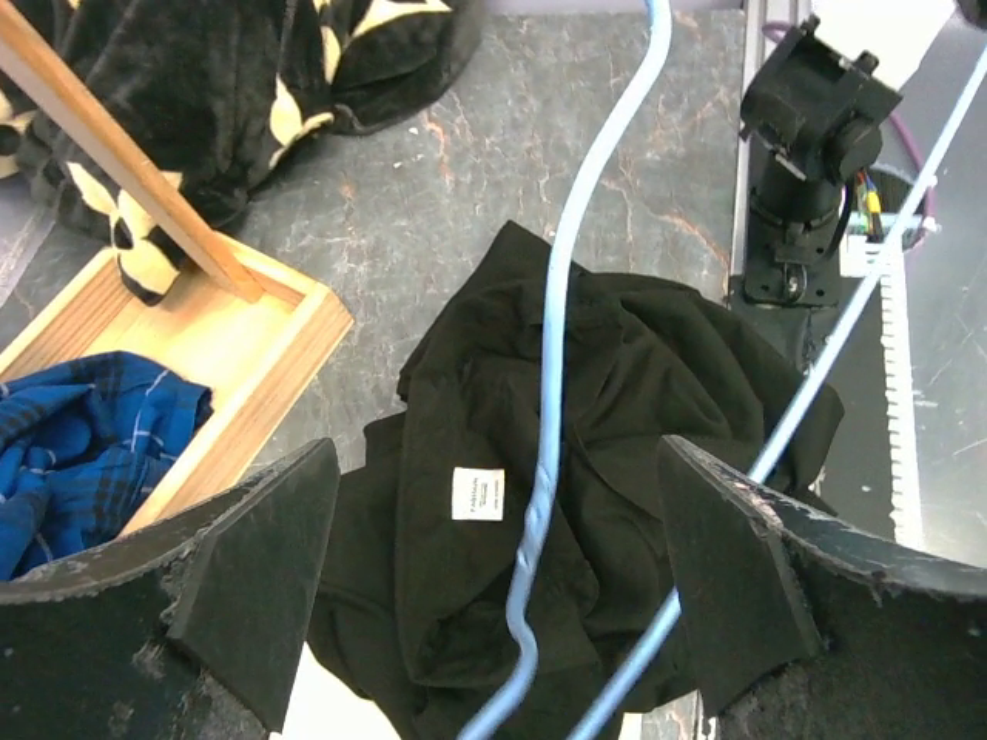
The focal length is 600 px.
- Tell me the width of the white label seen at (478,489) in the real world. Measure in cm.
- Approximately 3.1 cm.
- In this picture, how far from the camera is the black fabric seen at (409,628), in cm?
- 32.4 cm.
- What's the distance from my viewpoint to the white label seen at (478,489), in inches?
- About 14.5 in.
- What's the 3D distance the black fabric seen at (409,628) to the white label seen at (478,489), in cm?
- The distance is about 8.7 cm.
